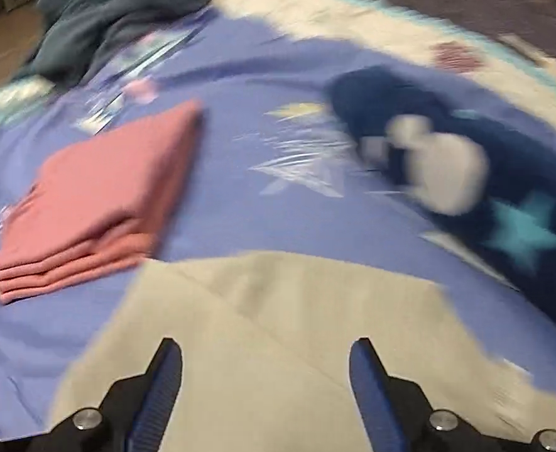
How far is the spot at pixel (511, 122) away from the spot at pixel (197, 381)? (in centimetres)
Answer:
That's roughly 50.5 cm.
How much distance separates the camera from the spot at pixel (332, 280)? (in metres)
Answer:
0.236 m.
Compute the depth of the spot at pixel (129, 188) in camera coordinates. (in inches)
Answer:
11.1 in from the camera.
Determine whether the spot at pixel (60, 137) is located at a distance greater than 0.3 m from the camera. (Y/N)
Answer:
Y
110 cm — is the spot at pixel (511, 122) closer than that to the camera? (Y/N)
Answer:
Y
